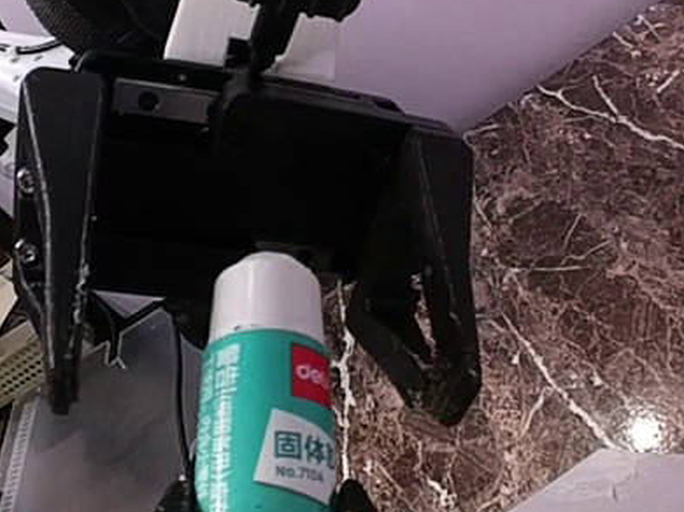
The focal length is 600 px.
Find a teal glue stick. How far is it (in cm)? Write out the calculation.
Location: (265, 432)
Opposite edges: (198, 435), (333, 440)
Span in the image = √((333 - 198)² + (440 - 435)²) = 135 px
Physical span ≈ 2.1 cm
Distance = focal length · physical span / span in the image = 600 · 2.1 / 135 = 9.3 cm
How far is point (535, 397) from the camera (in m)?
0.390
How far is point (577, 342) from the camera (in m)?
0.397
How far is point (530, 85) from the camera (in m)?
0.674
